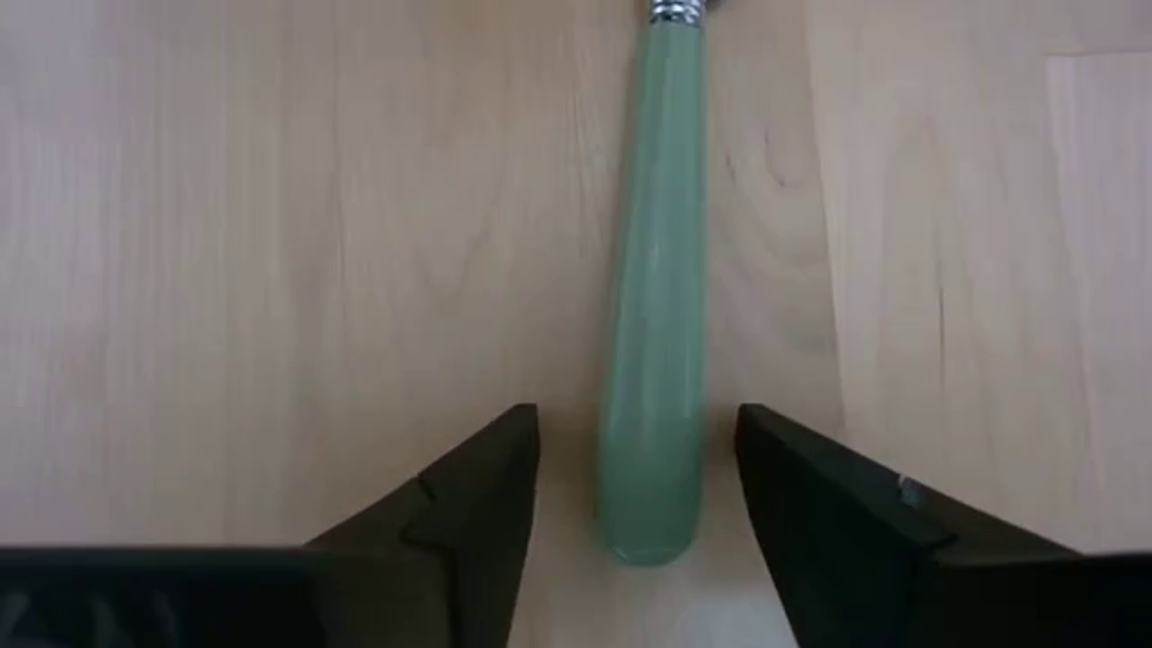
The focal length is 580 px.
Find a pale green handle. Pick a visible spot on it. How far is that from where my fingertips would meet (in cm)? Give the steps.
Where the fingertips would meet: at (634, 426), depth ≈ 10.9 cm
Pale green handle: at (654, 396), depth ≈ 9.7 cm
Forward = object depth − fingertip depth = 9.7 − 10.9 = -1.2 cm
Right of the fingertips ≈ 0.2 cm
Down from the fingertips ≈ -0.7 cm
Straight-line distance = √(forward² + right² + down²) = √((-1.2)² + 0.2² + (-0.7)²) = 1.4 cm
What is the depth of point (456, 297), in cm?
10.4
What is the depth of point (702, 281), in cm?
10.3
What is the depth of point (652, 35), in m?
0.105
